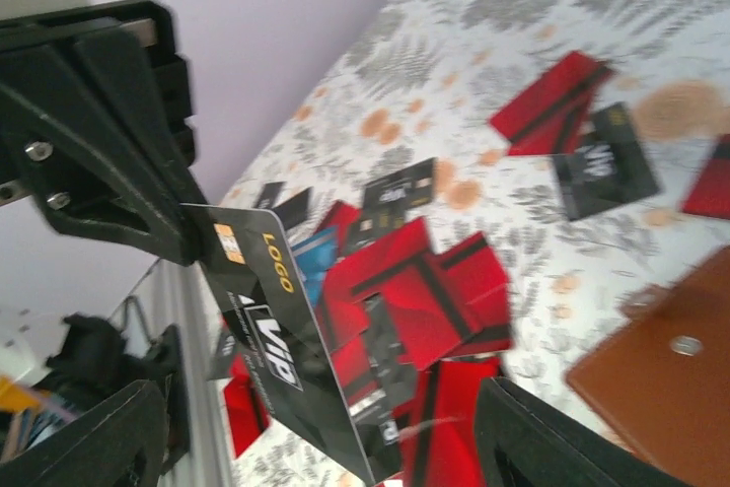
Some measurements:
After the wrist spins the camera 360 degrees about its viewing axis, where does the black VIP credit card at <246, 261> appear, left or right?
Left.
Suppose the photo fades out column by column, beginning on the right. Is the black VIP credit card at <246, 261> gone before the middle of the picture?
No.
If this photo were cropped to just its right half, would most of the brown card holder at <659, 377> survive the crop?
Yes.
